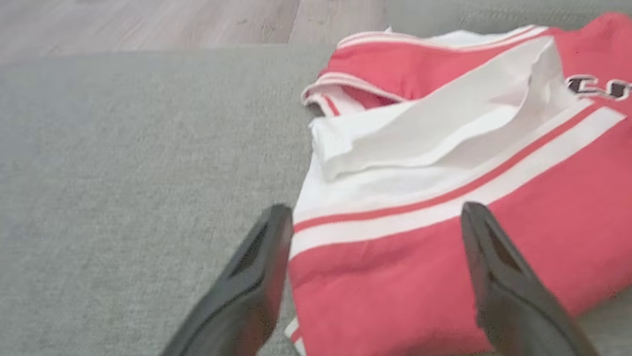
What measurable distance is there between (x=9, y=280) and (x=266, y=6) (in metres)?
1.318

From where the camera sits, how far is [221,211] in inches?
7.35

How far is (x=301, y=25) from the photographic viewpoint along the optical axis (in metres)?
1.241

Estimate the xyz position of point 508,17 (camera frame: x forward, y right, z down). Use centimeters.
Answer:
(44.9, 21.0, -17.7)

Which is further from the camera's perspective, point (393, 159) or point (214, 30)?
point (214, 30)

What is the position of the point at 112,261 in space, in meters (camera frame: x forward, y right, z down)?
(0.174, -0.077, 0.032)

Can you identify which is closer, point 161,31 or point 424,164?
point 424,164

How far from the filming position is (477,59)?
259 millimetres

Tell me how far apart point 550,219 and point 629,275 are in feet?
0.098

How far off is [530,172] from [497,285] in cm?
9.8

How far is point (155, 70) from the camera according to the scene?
312 mm

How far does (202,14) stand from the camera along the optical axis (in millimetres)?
1341

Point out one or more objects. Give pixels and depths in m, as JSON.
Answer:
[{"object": "garment", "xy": [603, 198], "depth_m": 0.141}]

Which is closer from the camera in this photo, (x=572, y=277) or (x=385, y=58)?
(x=572, y=277)

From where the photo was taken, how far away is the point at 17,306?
0.538ft

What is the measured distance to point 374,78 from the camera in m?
0.251

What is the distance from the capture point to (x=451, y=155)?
16.6 cm

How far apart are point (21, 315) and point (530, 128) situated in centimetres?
20.4
